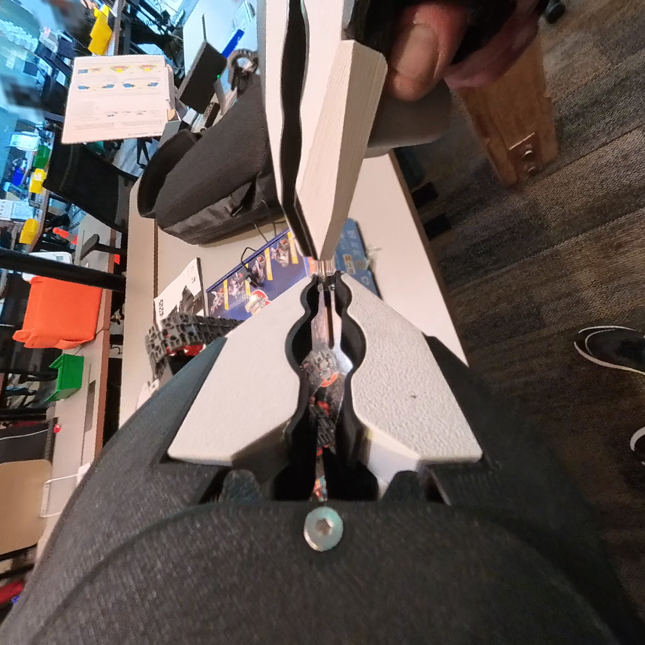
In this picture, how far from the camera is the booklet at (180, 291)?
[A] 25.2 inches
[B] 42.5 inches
A
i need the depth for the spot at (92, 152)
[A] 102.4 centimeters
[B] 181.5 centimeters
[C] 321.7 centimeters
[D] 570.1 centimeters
B
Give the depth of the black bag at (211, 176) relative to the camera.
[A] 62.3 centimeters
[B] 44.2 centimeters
B
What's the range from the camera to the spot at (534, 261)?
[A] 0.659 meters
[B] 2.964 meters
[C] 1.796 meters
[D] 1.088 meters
D
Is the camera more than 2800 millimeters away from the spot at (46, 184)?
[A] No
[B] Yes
A
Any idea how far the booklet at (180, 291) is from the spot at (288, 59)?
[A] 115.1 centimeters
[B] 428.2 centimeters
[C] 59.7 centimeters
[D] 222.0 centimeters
C
